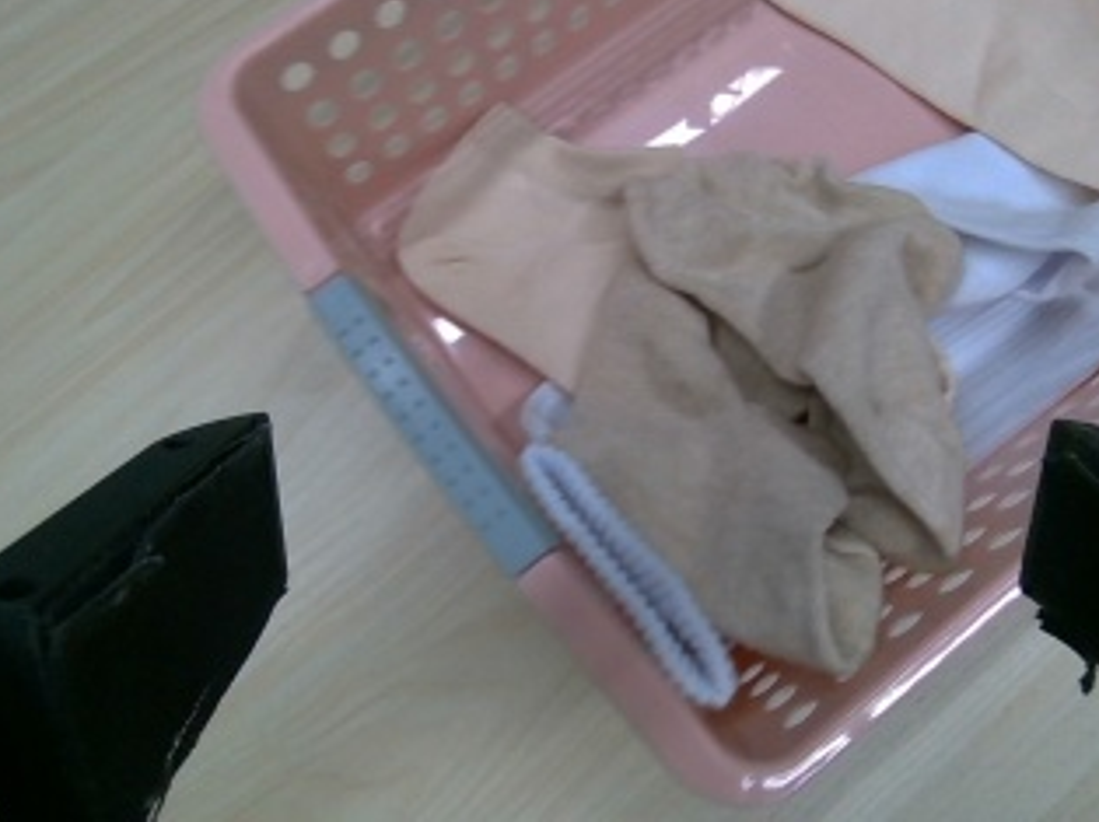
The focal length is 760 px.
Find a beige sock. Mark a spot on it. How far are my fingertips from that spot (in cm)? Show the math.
Where the fingertips would meet: pixel (649, 453), depth: about 11.4 cm
Beige sock: pixel (761, 435), depth: about 19.0 cm
Forward = object depth - fingertip depth = 19.0 - 11.4 = 7.6 cm
Right of the fingertips: about 3.5 cm
Down from the fingertips: about 0.1 cm
Total distance = sqrt(forward^2 + right^2 + down^2) = sqrt(7.6^2 + 3.5^2 + 0.1^2) = 8.4 cm
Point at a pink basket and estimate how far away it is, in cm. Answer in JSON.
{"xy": [351, 96], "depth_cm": 21.8}
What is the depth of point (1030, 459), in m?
0.205
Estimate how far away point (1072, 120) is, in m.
0.254
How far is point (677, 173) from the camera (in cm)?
25.3
